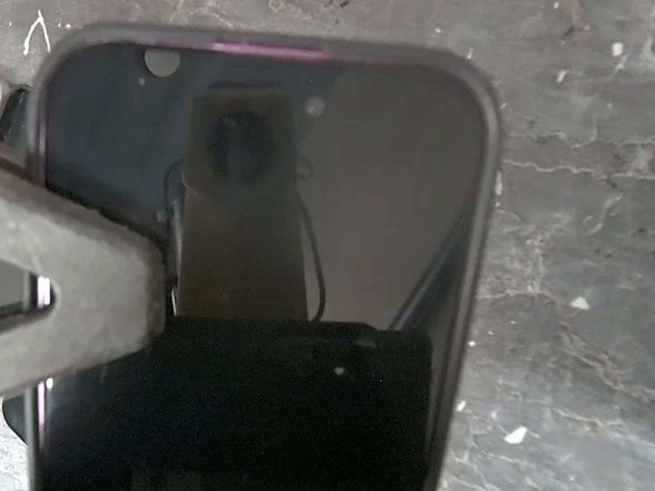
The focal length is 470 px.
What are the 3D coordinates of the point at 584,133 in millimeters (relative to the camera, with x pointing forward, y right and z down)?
(173, 80, -34)

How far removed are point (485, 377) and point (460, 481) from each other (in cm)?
3.5

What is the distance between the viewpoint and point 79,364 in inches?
2.60

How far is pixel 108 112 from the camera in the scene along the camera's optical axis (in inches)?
2.58

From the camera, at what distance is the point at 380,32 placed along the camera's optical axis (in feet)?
0.631

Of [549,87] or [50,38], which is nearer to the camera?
[549,87]

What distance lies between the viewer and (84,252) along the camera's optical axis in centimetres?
6.4

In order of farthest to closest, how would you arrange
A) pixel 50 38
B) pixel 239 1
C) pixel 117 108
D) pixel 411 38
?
pixel 50 38
pixel 239 1
pixel 411 38
pixel 117 108

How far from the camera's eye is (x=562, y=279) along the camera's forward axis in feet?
0.563

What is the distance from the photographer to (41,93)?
64 mm

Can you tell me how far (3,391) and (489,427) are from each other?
6.09 inches

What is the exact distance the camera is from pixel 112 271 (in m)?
0.066

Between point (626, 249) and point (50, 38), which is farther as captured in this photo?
point (50, 38)

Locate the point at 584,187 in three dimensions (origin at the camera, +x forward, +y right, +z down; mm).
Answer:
(172, 80, -17)

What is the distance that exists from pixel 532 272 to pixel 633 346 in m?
0.033

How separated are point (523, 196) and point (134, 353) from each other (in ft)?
0.477

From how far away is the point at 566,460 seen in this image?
0.167 metres

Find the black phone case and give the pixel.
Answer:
(490,179)
